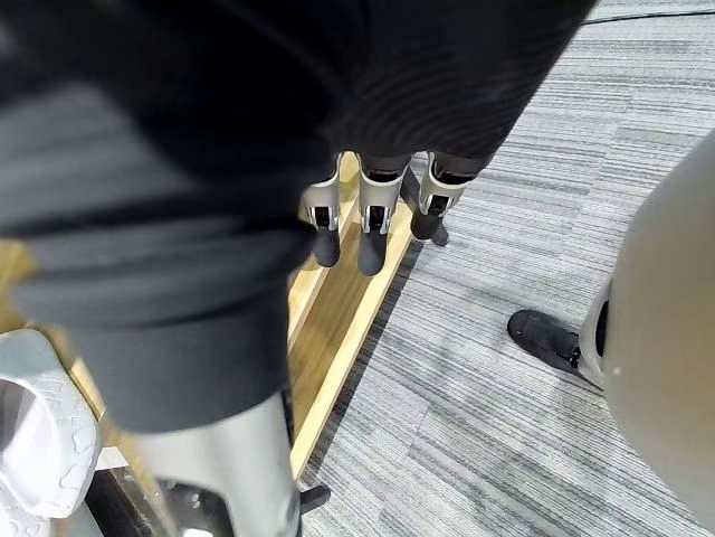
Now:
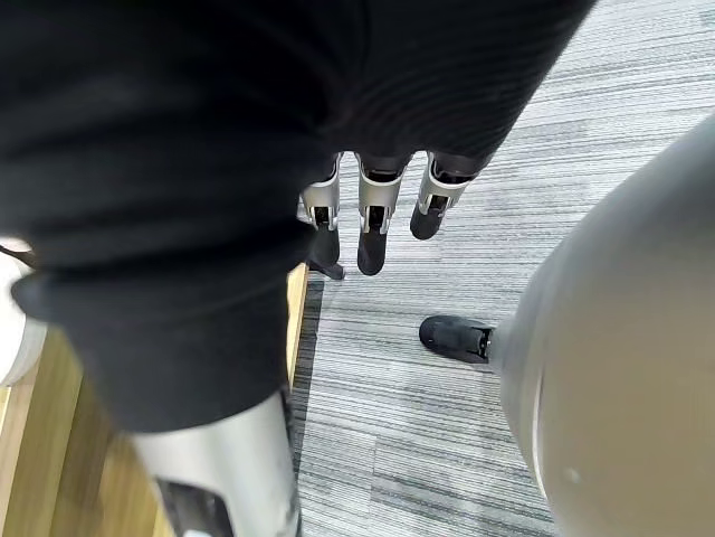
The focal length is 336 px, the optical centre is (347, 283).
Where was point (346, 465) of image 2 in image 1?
[393, 417]
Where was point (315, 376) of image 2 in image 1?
[387, 329]
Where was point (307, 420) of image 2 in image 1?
[369, 365]
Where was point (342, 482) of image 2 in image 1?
[385, 430]
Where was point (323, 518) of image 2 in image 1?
[358, 453]
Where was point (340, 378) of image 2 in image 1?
[411, 339]
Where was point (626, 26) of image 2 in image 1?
out of view
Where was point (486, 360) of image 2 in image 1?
[575, 370]
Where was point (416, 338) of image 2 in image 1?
[502, 326]
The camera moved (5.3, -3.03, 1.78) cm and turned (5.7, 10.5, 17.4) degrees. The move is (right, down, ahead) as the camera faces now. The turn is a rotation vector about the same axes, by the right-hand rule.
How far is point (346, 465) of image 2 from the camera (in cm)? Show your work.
In image 1: (393, 417)
Lens distortion: small
Without the rotation = (393, 417) rotated by (-5.7, -10.5, -17.4) degrees = (377, 443)
Parallax in x = 377 − 346 = 31 px
Pixels from centre = 377 − 347 = 30 px
Depth = (focal length × move right − pixels from centre × move ahead) / parallax = (336 × 5.3 − 30 × 1.78) / 31 = (1780.8 − 53.4) / 31 = 1727.4 / 31 = 55.7 cm
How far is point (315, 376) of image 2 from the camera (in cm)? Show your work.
In image 1: (387, 329)
Lens distortion: small
Without the rotation = (387, 329) rotated by (-5.7, -10.5, -17.4) degrees = (343, 358)
Parallax in x = 343 − 315 = 28 px
Pixels from centre = 343 − 347 = -4 px
Depth = (focal length × move right − pixels from centre × move ahead) / parallax = (336 × 5.3 − (-4) × 1.78) / 28 = (1780.8 − (-7.12)) / 28 = 1787.92 / 28 = 63.9 cm
